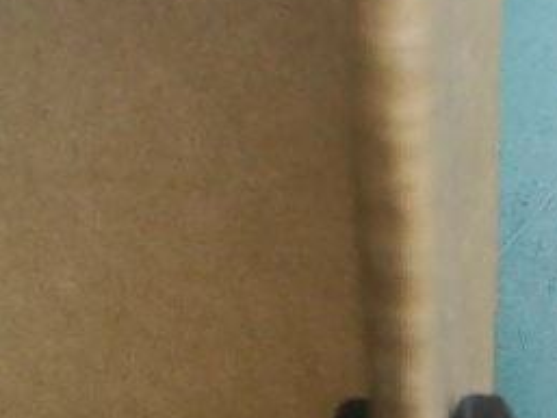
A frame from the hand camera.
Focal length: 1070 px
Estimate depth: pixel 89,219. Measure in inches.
Roughly 8.1 in
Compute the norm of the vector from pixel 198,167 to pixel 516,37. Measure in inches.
Roughly 11.8 in
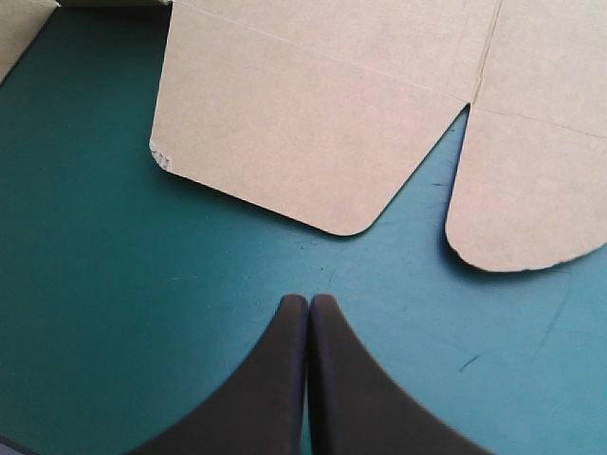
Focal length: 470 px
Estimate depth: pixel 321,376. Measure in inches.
Roughly 3.3 in
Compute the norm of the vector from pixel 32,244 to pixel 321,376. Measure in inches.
Roughly 8.8 in
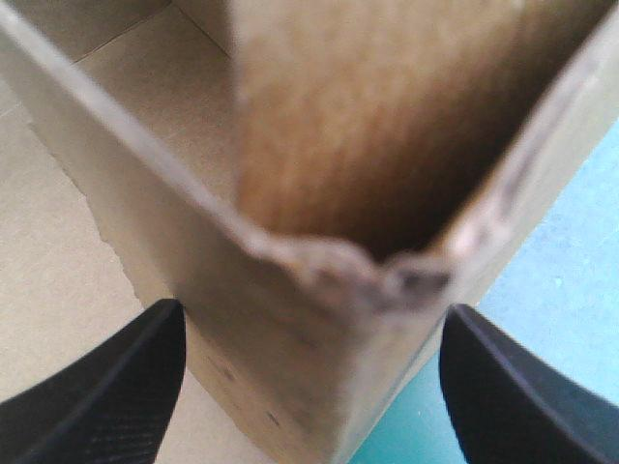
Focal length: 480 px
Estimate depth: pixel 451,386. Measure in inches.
Roughly 4.5 in
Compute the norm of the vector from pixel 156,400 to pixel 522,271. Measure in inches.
Roughly 7.1 in
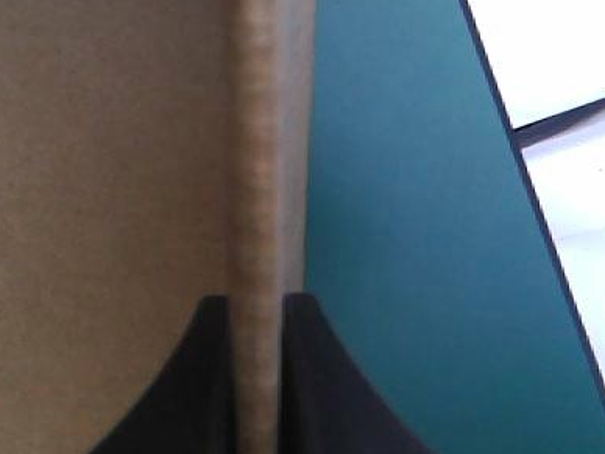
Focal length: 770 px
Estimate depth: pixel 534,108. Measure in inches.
Roughly 11.5 in
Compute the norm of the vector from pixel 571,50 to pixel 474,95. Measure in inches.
Roughly 2.9 in
